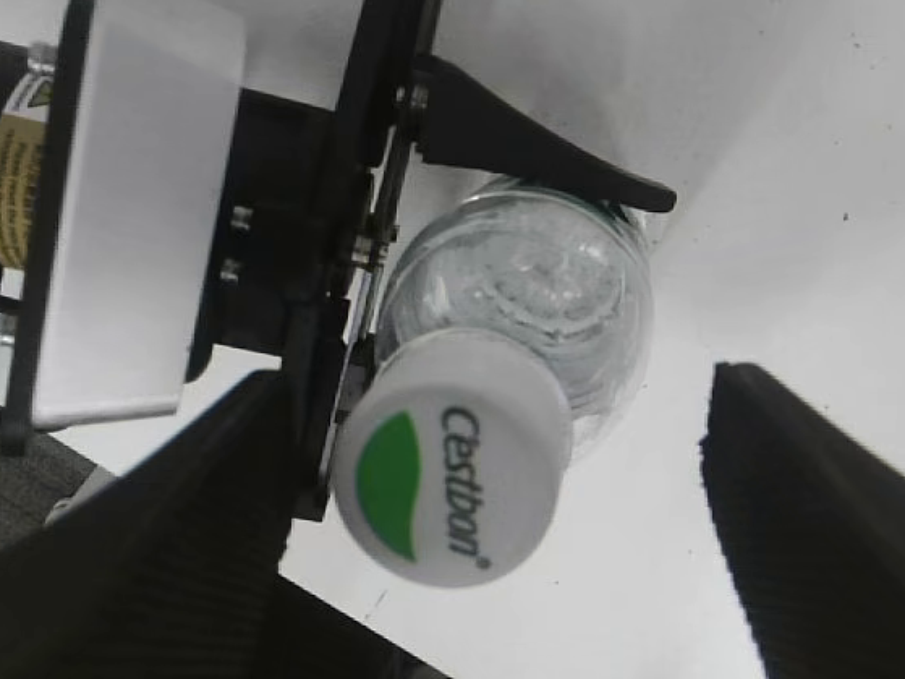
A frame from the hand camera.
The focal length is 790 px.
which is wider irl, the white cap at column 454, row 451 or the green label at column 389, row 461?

white cap

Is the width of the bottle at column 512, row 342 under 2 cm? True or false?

false

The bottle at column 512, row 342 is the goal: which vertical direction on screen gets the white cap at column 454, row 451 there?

up

